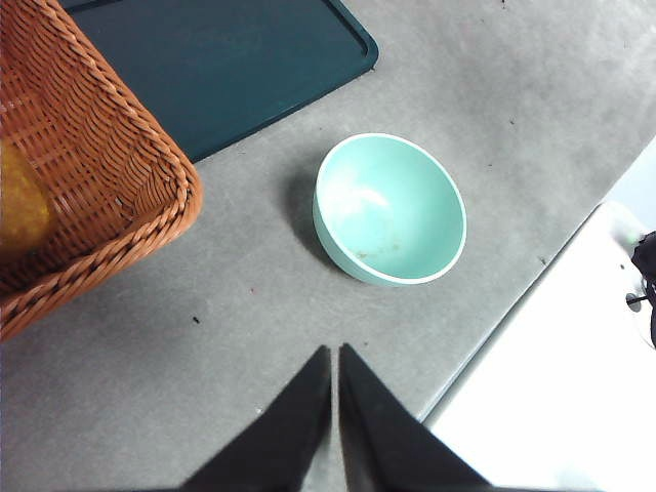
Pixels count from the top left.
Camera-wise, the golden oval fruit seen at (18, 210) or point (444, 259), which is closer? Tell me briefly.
The golden oval fruit seen at (18, 210).
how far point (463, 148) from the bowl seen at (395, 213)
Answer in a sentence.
It comes to 125 mm.
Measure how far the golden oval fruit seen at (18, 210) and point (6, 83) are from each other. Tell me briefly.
roughly 128 mm
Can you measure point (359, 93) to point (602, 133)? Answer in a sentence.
It comes to 319 mm.
